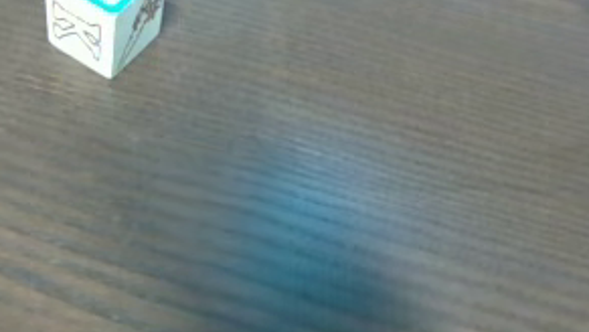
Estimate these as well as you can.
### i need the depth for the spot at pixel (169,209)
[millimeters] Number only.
204

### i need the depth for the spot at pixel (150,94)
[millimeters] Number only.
227

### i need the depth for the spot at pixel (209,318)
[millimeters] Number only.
187

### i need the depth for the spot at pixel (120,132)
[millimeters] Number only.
215

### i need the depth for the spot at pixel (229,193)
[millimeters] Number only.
213

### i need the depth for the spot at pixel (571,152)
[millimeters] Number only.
261

